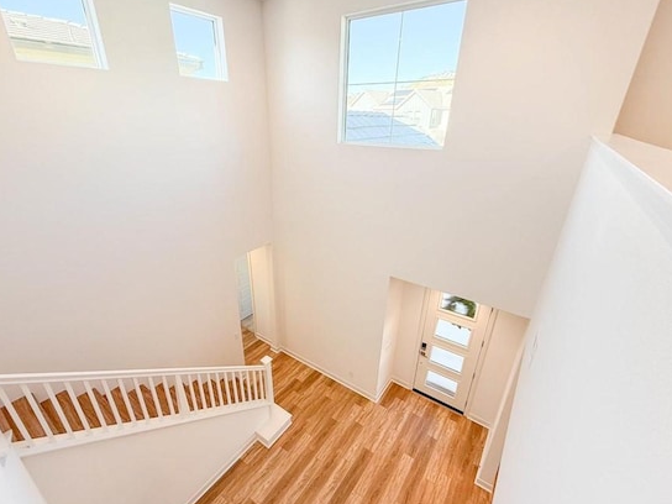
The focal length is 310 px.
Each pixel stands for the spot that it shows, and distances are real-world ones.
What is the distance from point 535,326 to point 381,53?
3.13 m

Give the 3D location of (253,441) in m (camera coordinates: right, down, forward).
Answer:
(-1.11, 2.52, 4.02)

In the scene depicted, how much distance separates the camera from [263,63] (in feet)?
13.8

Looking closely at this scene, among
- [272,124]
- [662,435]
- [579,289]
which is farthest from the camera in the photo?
[272,124]

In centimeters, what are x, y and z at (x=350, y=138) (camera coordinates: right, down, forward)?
(16, -140, 392)

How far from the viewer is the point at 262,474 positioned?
364 centimetres

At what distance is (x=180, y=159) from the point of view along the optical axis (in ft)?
11.6

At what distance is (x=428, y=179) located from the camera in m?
3.46

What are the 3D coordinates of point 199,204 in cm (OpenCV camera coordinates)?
(-172, -59, 385)

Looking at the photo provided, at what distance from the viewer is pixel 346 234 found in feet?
14.0

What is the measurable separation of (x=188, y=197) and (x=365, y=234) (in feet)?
7.34

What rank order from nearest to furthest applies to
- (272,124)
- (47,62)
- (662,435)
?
(662,435)
(47,62)
(272,124)

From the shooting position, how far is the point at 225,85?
3804 mm

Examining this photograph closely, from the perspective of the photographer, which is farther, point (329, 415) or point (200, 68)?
point (329, 415)

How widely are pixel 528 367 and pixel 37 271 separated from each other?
4133 mm

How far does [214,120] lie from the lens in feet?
12.4

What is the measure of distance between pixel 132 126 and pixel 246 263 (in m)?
3.55

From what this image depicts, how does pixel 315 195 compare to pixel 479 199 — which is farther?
pixel 315 195

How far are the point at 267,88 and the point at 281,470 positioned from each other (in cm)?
497

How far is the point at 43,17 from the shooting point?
8.10 feet

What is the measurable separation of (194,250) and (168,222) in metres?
0.50

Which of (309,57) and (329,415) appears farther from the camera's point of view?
(329,415)

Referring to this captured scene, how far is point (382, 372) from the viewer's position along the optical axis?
15.9 ft
